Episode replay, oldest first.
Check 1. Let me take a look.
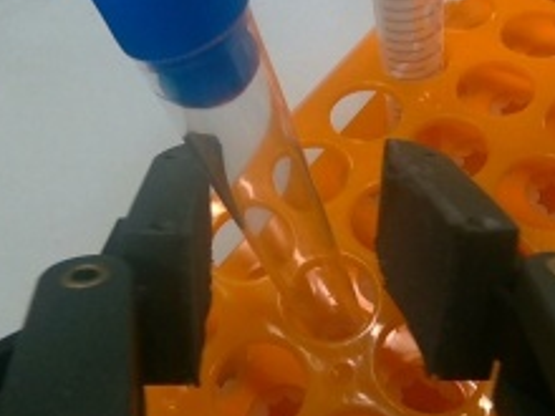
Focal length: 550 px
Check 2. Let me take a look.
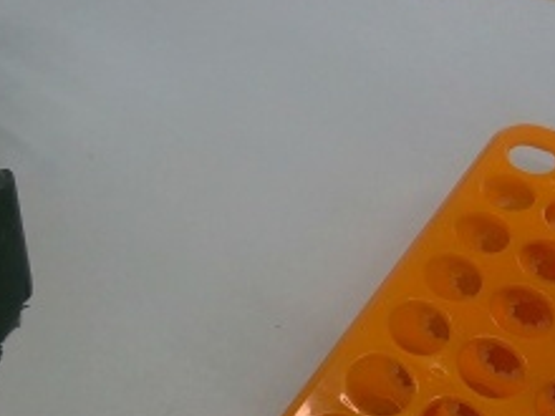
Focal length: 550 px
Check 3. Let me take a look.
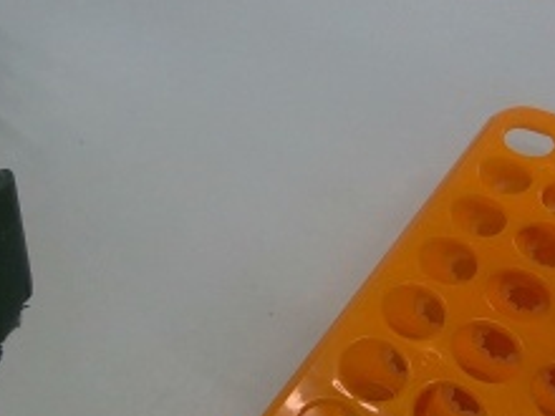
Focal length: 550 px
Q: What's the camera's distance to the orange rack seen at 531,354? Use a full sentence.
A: The camera is separated from the orange rack seen at 531,354 by 15.5 cm.
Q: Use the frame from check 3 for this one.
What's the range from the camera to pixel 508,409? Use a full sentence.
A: Pixel 508,409 is at a depth of 14.6 cm.
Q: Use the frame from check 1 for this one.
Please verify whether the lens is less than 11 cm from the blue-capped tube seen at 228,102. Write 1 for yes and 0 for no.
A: 1
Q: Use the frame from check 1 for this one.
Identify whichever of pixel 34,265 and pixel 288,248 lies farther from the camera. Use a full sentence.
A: Of the pair pixel 34,265 and pixel 288,248, the one farther out is pixel 34,265.
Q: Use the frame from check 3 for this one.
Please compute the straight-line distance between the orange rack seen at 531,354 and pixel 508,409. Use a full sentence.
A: The direct distance between the orange rack seen at 531,354 and pixel 508,409 works out to 1.8 cm.
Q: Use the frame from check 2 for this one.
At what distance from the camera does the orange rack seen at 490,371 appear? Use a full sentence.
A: The orange rack seen at 490,371 is at a depth of 16.3 cm.
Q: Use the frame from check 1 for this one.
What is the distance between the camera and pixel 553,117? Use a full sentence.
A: Pixel 553,117 appears at a camera distance of 13.0 cm.
